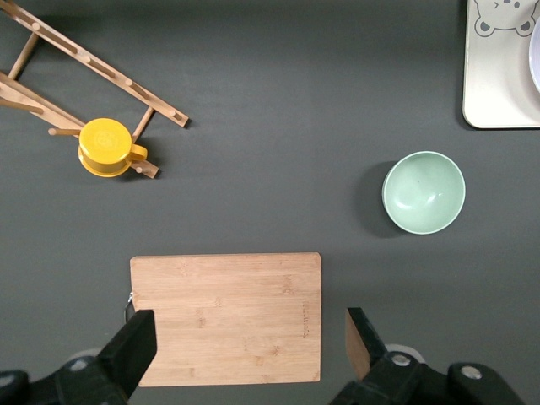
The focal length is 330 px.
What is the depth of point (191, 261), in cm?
56.9
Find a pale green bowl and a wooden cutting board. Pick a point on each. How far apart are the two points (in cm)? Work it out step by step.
Pale green bowl: at (424, 185), depth ≈ 57.1 cm
Wooden cutting board: at (239, 315), depth ≈ 58.1 cm
Difference in the image plane ≈ 40.1 cm
Depth difference = 58.1 − 57.1 = 1.0 cm
Distance = √(difference in the image plane² + depth difference²) = √(40.1² + 1.0²) = 40.1 cm
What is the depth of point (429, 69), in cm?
56.5
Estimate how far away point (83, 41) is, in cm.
54.1
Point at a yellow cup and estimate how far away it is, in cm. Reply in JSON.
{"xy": [107, 151], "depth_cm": 45.7}
